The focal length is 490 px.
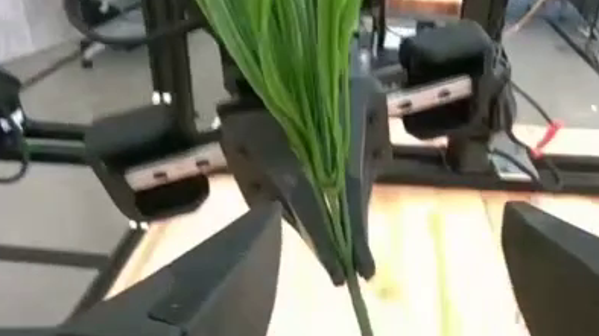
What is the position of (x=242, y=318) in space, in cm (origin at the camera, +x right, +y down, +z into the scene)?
(-0.9, 2.4, 8.1)

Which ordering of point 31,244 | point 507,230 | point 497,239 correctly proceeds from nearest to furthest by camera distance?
point 507,230 < point 497,239 < point 31,244

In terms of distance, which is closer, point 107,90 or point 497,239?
point 497,239

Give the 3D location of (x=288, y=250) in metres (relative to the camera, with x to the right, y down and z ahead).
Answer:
(-0.010, 0.084, 0.518)

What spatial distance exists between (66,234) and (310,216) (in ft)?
6.10

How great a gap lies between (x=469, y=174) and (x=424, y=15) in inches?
38.76

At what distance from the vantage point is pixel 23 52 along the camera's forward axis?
3099mm

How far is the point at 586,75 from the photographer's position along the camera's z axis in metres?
3.14

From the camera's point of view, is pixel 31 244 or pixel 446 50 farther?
pixel 31 244

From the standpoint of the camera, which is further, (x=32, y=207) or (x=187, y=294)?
(x=32, y=207)

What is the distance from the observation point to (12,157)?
0.66m

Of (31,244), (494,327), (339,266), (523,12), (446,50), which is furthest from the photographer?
(523,12)

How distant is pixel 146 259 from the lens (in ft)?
1.68

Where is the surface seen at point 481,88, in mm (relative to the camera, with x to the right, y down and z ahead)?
(90, -39, 235)

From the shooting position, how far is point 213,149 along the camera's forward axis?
0.23 meters

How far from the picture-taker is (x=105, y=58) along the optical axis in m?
3.27

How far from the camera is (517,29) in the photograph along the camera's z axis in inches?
156.32

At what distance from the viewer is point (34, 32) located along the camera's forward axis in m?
3.12

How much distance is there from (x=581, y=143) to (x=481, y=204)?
249mm

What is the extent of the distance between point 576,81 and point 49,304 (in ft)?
10.17

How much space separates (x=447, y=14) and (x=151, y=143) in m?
1.39

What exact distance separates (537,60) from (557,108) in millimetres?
827

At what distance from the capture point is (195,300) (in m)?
0.07
